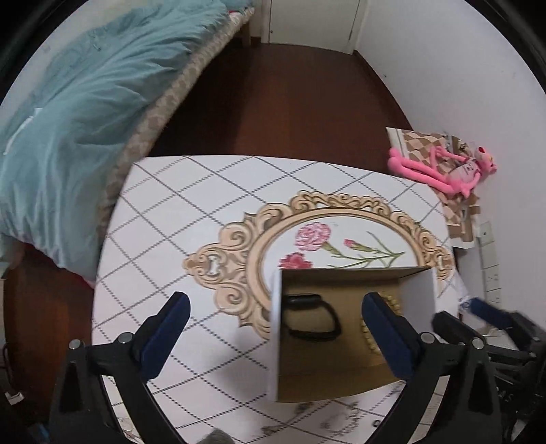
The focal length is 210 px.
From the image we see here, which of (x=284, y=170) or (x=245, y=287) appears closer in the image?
(x=245, y=287)

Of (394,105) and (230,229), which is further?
(394,105)

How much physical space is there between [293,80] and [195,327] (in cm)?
147.7

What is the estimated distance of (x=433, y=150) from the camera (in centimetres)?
62.8

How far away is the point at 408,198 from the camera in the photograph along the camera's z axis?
0.297m

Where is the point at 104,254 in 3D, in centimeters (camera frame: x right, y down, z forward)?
(-24.8, 3.3, 23.1)

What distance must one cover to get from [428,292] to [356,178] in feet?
0.649

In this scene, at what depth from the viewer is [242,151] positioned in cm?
86.7

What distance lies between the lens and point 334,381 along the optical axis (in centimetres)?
17.1

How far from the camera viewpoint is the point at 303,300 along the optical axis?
200 millimetres

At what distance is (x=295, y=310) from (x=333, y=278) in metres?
0.057

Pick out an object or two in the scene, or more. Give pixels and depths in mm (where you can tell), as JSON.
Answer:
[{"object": "open cardboard box", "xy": [420, 290], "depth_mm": 196}, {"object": "gold bead bracelet", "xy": [367, 333]}, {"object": "black band", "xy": [312, 318]}, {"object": "table", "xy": [177, 219], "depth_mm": 259}, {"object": "pink plush toy", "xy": [444, 171], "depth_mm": 625}, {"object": "teal blanket", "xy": [75, 113]}]

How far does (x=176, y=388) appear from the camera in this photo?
18.0 cm

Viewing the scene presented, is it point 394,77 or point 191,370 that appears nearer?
point 191,370

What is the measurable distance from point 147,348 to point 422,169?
33.37 inches

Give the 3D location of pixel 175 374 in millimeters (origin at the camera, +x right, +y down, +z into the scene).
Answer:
(-119, 171, 188)

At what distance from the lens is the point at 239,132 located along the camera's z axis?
90.9cm

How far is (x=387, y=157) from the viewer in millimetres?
935
